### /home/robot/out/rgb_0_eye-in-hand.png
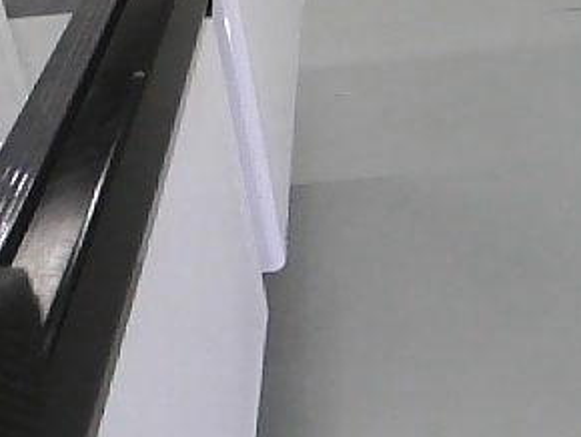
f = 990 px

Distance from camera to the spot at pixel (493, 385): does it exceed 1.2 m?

Yes

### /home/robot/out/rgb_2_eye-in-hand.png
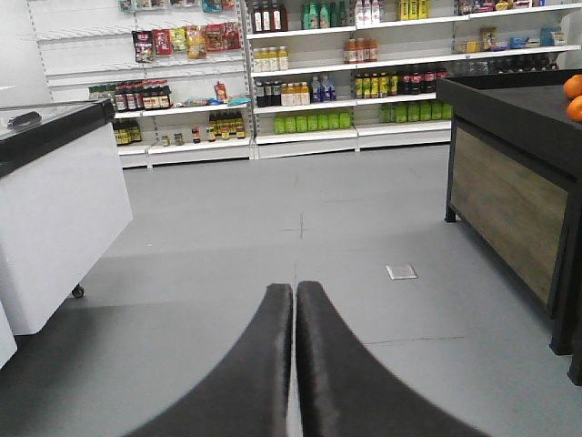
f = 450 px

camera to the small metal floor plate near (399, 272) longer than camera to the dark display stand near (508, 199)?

Yes

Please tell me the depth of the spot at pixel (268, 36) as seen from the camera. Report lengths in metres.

3.68 m

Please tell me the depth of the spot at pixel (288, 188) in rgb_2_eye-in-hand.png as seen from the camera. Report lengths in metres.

3.17 m

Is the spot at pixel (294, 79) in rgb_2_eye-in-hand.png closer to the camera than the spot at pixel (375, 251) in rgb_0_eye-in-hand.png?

No

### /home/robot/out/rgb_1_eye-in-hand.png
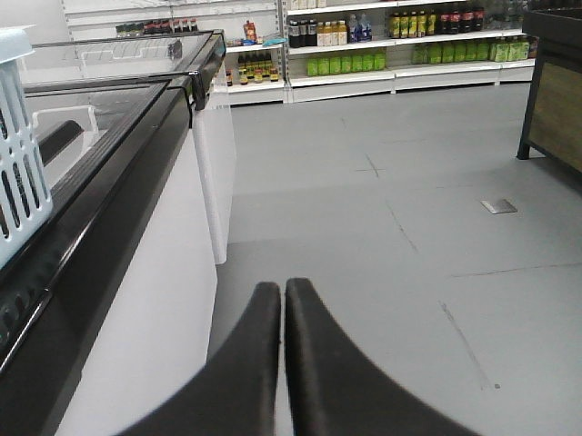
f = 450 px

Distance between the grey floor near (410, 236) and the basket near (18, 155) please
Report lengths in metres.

1.70 m

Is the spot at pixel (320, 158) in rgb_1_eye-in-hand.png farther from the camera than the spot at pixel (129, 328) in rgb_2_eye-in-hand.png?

Yes

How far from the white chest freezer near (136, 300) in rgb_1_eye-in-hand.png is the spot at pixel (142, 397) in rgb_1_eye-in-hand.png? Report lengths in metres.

0.11 m

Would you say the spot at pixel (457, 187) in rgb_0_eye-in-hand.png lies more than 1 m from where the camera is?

Yes

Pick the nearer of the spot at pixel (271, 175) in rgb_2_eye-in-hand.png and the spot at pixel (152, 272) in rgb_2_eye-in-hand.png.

The spot at pixel (152, 272) in rgb_2_eye-in-hand.png

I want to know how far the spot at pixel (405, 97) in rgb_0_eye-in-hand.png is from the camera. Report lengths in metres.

2.16 m

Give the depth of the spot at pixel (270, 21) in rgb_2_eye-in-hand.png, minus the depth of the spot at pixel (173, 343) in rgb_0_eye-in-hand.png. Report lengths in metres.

2.93 m

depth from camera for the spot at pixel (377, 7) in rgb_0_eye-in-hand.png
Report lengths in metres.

2.54 m

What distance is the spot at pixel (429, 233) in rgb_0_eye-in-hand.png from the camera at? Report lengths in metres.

1.78 m

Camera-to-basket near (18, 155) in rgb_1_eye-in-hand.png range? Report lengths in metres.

0.34 m

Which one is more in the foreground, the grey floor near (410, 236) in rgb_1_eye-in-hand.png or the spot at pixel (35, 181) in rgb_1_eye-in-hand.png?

The spot at pixel (35, 181) in rgb_1_eye-in-hand.png

